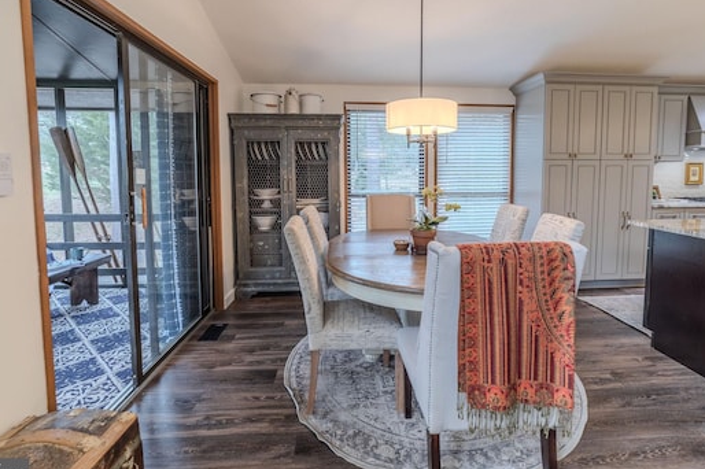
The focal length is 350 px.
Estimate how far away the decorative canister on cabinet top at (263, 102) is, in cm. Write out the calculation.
Edge pixels: (251, 102), (281, 102)
Actual span ≈ 30.5 cm
Span in pixels = 281 − 251 = 30 px
Depth = focal length × actual span ÷ span in pixels = 350 × 30.5 ÷ 30 = 355.8 cm
